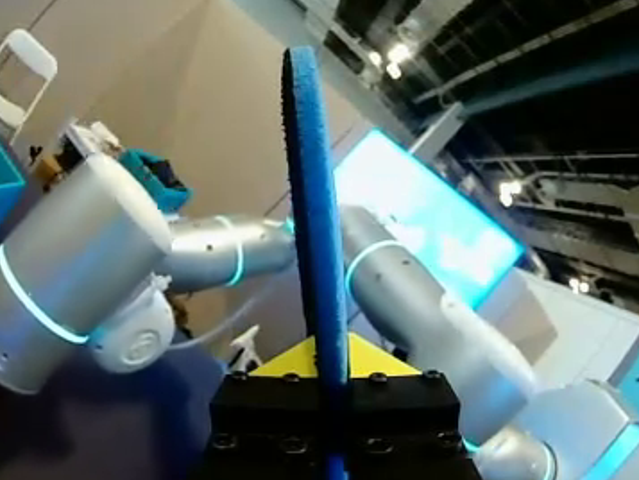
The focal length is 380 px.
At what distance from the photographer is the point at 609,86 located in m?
4.226

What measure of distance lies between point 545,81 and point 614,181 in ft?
8.523

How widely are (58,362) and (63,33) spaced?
8.144ft

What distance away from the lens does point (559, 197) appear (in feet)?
24.531

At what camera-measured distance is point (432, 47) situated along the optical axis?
279.83 inches

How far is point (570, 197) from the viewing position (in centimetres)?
713.1

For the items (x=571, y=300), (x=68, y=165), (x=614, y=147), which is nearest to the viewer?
(x=68, y=165)

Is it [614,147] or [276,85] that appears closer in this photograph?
[276,85]

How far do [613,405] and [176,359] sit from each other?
0.918 meters

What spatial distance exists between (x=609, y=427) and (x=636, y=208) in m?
7.750

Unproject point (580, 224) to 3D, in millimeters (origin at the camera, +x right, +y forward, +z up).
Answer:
(6292, 7608, 171)

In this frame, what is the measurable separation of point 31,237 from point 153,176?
1.486 m

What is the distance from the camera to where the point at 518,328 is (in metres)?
2.374

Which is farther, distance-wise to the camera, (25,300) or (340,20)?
(340,20)

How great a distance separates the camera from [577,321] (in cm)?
253.0

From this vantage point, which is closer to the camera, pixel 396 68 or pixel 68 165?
pixel 68 165

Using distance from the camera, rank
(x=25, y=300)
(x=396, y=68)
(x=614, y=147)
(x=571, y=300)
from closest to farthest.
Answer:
(x=25, y=300) < (x=571, y=300) < (x=614, y=147) < (x=396, y=68)

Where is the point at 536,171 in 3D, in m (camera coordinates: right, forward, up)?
(5.039, 7.694, 1.484)

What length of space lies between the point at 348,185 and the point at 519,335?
1.675m

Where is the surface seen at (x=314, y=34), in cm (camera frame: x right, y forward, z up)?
(-20.0, 919.7, 551.5)

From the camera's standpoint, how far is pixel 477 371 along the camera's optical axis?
0.986ft

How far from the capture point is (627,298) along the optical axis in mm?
6986

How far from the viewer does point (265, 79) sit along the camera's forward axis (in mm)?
2241
